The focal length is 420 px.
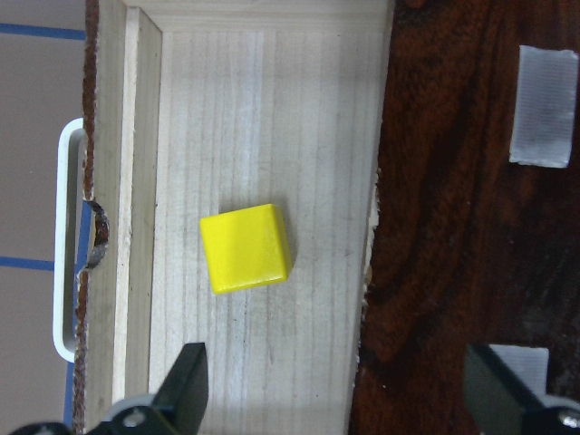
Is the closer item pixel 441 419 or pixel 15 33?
pixel 441 419

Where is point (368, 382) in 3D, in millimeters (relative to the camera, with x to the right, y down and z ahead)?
(38, 89, 226)

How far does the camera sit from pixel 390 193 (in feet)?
0.73

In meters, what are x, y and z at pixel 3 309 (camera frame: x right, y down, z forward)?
(-0.302, 0.095, 0.432)

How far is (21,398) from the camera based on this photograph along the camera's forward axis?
437mm

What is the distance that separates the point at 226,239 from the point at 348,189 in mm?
100

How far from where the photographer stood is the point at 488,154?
0.22m

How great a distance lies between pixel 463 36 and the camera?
0.22 m

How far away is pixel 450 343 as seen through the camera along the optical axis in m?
0.23

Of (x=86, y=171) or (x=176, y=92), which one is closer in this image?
(x=86, y=171)

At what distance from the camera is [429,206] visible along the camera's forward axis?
22.4 centimetres

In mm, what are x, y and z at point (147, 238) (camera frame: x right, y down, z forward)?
(-109, 16, 307)

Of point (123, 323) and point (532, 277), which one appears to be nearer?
point (532, 277)

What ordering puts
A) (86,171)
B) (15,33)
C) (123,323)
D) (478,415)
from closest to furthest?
(478,415) → (86,171) → (123,323) → (15,33)

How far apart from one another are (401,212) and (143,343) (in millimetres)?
212

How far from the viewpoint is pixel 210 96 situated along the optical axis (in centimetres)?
31.5

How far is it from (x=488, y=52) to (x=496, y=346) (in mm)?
155

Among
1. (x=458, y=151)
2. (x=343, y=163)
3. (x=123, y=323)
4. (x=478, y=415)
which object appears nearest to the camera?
(x=478, y=415)

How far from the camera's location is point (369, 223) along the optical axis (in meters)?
0.23

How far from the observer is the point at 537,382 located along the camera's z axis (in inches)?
8.82

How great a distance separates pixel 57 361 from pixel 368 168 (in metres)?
0.38

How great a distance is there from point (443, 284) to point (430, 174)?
5.9 cm

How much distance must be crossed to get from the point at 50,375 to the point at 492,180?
0.46 metres
